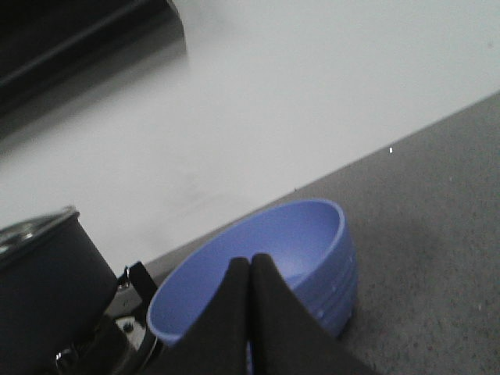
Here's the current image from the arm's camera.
How far is the light blue bowl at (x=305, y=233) displaced sideways from the gripper fingers (cm)?
Right: 4.4 cm.
The light blue bowl: how far in front of the fingers, along the direction the hand points (cm)?
~17.7 cm.
